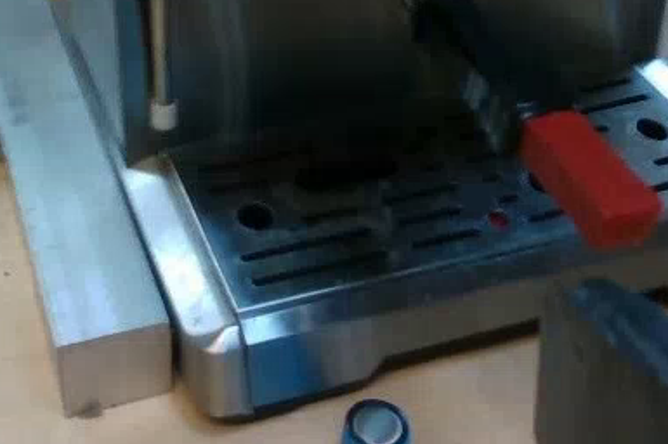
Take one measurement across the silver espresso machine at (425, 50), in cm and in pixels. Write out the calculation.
Actual size ≈ 33.3 cm
Opposite edges: (72, 50), (654, 50)
Size in the image = 654 - 72 = 582 px
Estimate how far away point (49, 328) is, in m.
0.465
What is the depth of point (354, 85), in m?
0.550
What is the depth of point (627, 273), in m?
0.500
